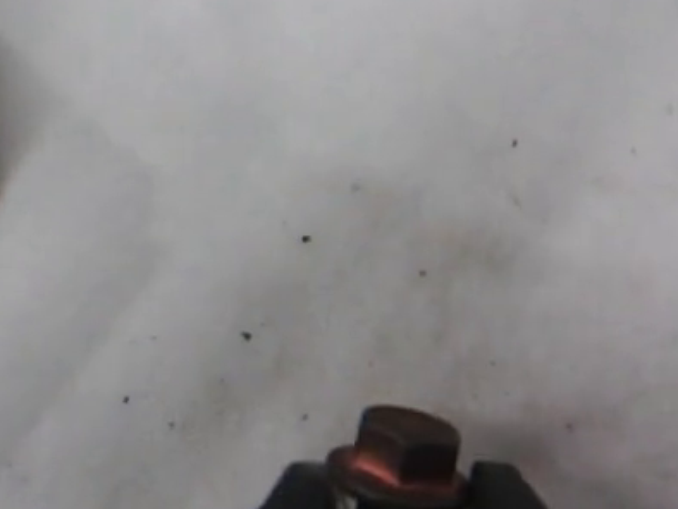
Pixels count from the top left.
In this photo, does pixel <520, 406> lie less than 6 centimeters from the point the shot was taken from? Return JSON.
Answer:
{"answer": false}
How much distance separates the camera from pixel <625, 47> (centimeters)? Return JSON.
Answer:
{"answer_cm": 13.6}
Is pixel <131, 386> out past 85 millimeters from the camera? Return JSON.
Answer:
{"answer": true}
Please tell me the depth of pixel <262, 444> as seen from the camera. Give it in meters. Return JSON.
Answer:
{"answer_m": 0.135}
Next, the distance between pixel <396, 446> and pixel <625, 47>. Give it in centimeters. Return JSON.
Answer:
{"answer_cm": 7.5}
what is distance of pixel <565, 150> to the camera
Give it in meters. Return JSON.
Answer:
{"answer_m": 0.135}
